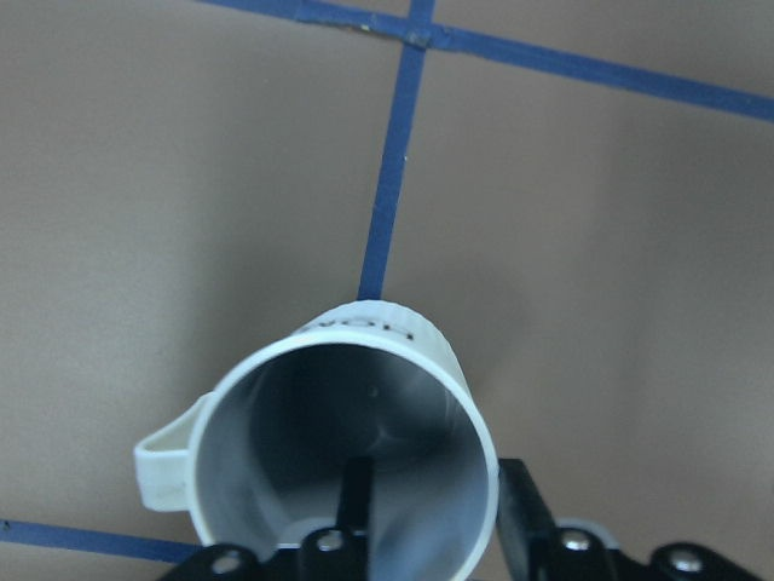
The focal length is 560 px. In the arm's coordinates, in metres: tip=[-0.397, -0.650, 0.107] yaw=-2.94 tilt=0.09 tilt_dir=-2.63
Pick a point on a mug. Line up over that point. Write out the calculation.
Mug: pixel (248, 450)
Spot straight below the gripper: (400, 406)
Gap right in the picture ≈ -0.057 m
Gap up in the picture ≈ 0.004 m
Picture right, in the arm's axes = (cos(yaw), sin(yaw)) = (cos(-2.94), sin(-2.94)) = (-0.980, -0.200)
Picture up, in the arm's axes = (-sin(yaw), cos(yaw)) = (0.200, -0.980)
Move = gap right * picture right + gap up * picture up = -0.057 * (-0.980, -0.200) + 0.004 * (0.200, -0.980) = (0.057, 0.007) m
Goal = tip + move = (-0.397, -0.650) + (0.057, 0.007) = (-0.340, -0.643) m
Distance to move = sqrt(0.057^2 + 0.007^2) = 0.057 m
Already lined up (within 0.02 m)? 0.057 >= 0.02, so no
